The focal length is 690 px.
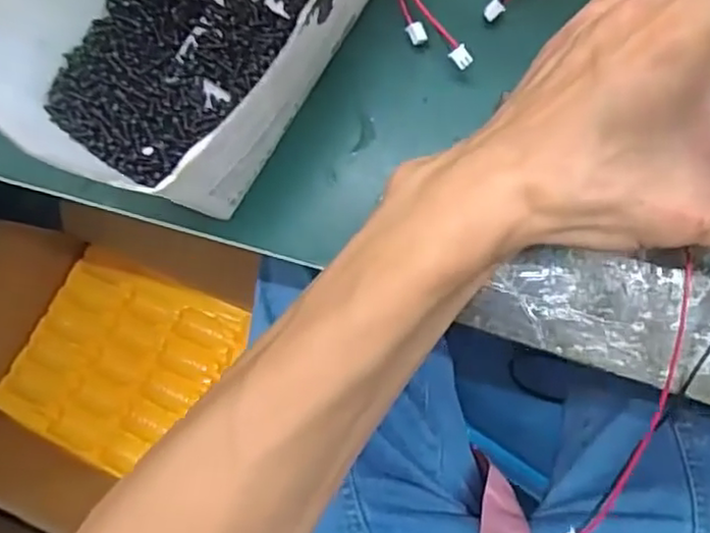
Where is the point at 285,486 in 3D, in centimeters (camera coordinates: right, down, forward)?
(-2.2, 7.1, 23.1)

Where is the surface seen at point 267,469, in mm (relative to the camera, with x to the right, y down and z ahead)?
(-27, 64, 223)

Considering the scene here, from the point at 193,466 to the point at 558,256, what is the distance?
0.16 m

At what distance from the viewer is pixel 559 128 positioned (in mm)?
214

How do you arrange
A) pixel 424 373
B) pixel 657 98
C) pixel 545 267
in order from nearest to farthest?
pixel 657 98
pixel 545 267
pixel 424 373

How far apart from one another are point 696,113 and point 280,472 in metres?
0.18

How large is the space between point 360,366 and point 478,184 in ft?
0.23

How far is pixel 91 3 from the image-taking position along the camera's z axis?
29.2cm

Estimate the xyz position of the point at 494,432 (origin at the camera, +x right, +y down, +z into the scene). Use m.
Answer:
(0.197, 0.230, 0.968)

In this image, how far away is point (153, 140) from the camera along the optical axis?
0.29 meters

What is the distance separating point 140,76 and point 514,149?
0.17 metres

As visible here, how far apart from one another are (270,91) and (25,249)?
0.72 metres

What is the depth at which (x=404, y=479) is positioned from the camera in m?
0.43

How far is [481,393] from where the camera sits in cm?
97.3

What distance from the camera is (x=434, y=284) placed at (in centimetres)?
22.1

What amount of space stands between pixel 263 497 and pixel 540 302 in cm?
13.1

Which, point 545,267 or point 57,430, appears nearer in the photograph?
point 545,267

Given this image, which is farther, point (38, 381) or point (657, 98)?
point (38, 381)

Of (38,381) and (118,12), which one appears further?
(38,381)

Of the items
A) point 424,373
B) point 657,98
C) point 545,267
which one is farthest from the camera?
point 424,373

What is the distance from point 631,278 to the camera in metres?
0.27

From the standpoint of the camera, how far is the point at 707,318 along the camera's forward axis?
271 millimetres

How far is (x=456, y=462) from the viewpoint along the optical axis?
0.46 metres
